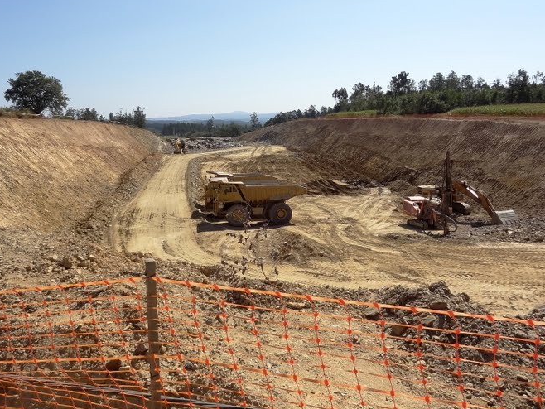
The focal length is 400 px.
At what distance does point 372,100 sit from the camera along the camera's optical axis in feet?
243

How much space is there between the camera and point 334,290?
9.64 meters

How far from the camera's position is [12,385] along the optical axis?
188 inches

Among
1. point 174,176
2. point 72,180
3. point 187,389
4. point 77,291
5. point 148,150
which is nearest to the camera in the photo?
point 187,389

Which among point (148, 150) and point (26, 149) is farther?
point (148, 150)

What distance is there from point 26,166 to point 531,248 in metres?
19.5

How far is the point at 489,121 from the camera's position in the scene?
83.7ft

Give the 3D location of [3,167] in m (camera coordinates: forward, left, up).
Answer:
(15.25, 10.56, 1.45)

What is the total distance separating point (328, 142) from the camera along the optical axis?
40.3m

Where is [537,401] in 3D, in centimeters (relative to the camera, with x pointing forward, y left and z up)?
(513, -321, -238)

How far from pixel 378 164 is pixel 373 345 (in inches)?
959

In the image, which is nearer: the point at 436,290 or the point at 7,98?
the point at 436,290

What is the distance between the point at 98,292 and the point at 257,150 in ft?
120

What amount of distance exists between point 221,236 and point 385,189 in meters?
13.6

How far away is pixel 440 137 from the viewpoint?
1098 inches

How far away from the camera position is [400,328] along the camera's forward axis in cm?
728

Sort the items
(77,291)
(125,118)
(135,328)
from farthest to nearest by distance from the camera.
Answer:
1. (125,118)
2. (77,291)
3. (135,328)

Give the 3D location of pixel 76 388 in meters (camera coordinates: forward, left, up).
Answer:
(4.47, 2.19, -2.05)

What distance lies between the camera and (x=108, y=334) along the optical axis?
5.45 m

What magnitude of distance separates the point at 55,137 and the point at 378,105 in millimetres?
49604

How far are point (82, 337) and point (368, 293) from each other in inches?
241

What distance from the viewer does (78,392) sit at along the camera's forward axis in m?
4.21

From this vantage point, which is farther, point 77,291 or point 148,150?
point 148,150
